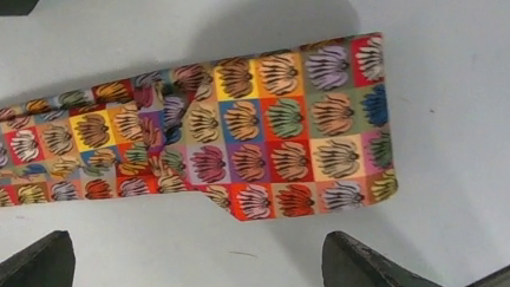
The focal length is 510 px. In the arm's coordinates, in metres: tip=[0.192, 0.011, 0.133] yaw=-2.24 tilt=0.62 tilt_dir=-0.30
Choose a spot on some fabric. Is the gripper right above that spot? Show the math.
Fabric: at (257, 129)
Going straight down, the gripper lands at: (252, 152)
Gap right in the picture ≈ 0.002 m
Gap up in the picture ≈ 0.012 m
Picture right, in the arm's axes = (cos(yaw), sin(yaw)) = (cos(-2.24), sin(-2.24)) = (-0.620, -0.784)
Picture up, in the arm's axes = (-sin(yaw), cos(yaw)) = (0.784, -0.620)
Move = gap right × picture right + gap up × picture up = 0.002 × (-0.620, -0.784) + 0.012 × (0.784, -0.620) = (0.008, -0.009) m
Goal = tip + move = (0.192, 0.011) + (0.008, -0.009) = (0.200, 0.002) m
Distance to move = √(0.008² + (-0.009)²) = 0.012 m
Lined up (within 0.02 m)? 0.012 < 0.02, so yes
